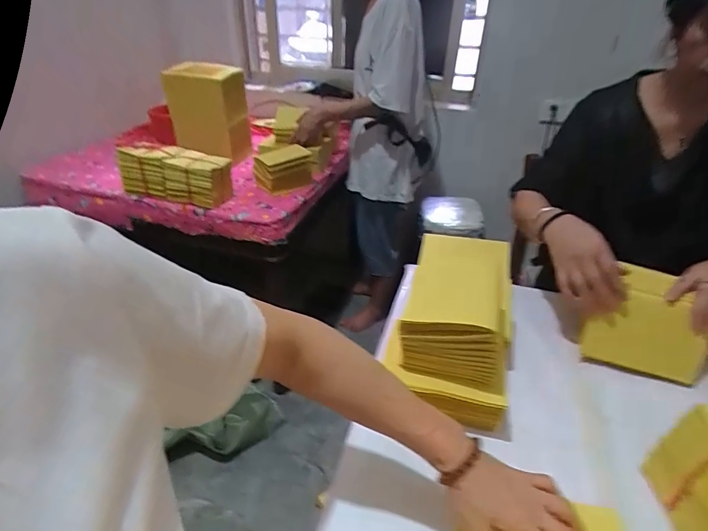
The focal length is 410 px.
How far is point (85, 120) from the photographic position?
5.621 feet

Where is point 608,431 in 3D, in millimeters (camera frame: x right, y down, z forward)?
(359, 234, 573)

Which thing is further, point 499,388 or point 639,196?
point 639,196

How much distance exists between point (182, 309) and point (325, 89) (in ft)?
5.598

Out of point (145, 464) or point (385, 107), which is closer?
point (145, 464)

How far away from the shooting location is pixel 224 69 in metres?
1.369

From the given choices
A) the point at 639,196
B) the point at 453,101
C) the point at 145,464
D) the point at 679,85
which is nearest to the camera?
the point at 145,464

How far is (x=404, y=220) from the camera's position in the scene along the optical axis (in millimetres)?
1642

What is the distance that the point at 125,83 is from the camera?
5.146 ft

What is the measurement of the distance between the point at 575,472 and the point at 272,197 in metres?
1.112

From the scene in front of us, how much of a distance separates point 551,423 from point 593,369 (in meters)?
0.122

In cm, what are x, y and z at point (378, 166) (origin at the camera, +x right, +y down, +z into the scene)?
(8.6, -35.2, 143.4)

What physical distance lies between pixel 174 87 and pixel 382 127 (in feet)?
2.551

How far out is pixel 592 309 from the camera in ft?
2.125

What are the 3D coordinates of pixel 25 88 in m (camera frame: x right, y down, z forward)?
(-1.354, -0.733, 1.672)

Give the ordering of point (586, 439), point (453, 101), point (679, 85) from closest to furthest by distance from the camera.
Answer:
point (586, 439), point (679, 85), point (453, 101)

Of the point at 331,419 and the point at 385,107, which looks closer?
the point at 385,107

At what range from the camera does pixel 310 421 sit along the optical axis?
1.571m

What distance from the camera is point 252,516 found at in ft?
4.136

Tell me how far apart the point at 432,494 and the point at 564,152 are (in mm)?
891

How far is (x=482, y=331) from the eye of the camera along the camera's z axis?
0.466 m

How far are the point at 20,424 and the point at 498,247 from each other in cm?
73.4

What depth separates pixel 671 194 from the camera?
0.949 meters
